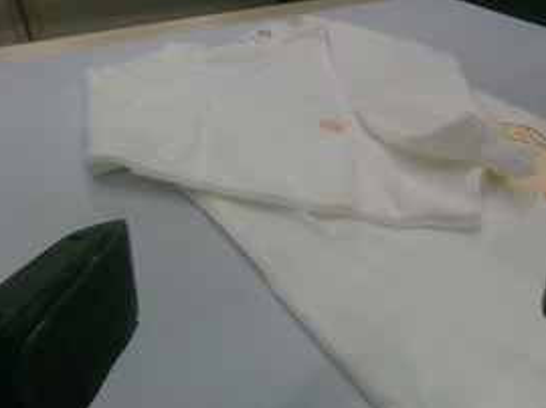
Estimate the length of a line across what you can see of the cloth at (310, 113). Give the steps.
True span ≈ 29.6 cm
Edges: (90, 75), (522, 151)
Apparent span = √((522 − 90)² + (151 − 75)²) = 439 px
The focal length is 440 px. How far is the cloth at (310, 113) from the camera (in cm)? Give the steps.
Depth = focal length × true span / apparent span = 440 × 29.6 / 439 = 29.7 cm
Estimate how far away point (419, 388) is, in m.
0.156
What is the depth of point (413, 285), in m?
0.195
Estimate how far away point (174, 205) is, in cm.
23.0
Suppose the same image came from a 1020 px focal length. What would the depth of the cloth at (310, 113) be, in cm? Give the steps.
Depth = focal length × true span / apparent span = 1020 × 29.6 / 439 = 68.8 cm
